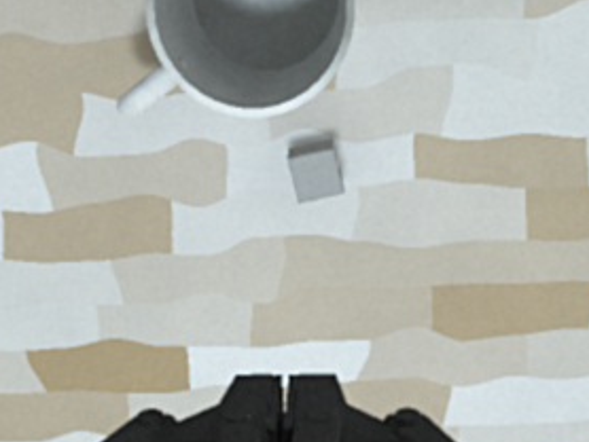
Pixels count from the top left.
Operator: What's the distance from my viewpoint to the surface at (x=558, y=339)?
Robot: 0.48 m
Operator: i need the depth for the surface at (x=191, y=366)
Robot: 0.49 m
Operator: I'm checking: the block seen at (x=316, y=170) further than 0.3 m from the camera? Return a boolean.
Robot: True
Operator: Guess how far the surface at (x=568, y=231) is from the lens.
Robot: 0.46 m
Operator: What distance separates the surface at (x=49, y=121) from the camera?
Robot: 0.45 m
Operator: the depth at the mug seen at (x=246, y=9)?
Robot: 0.42 m
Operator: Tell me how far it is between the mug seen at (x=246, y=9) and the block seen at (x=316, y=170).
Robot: 0.08 m
